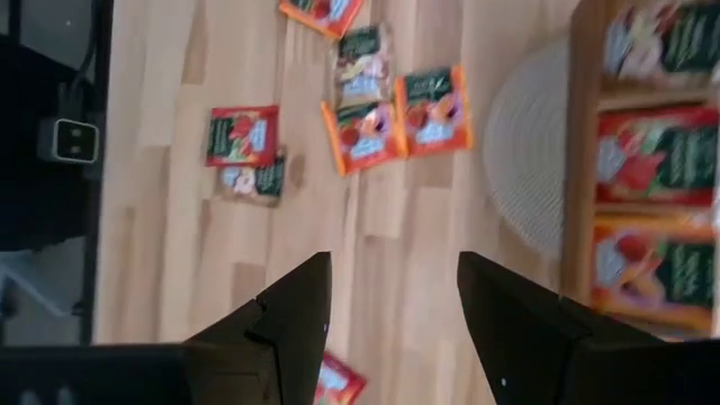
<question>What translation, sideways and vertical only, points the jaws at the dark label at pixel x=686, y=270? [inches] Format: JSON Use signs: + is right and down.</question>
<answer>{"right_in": 7.6, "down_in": 2.6}</answer>
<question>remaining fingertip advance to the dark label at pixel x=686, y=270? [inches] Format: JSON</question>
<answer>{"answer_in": 4.2}</answer>
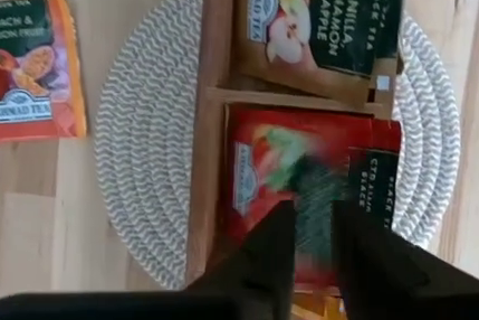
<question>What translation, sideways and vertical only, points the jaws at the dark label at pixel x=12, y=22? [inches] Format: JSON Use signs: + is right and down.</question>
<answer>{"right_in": -6.2, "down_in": -2.1}</answer>
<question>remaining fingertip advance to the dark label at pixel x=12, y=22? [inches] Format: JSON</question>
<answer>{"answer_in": 4.3}</answer>
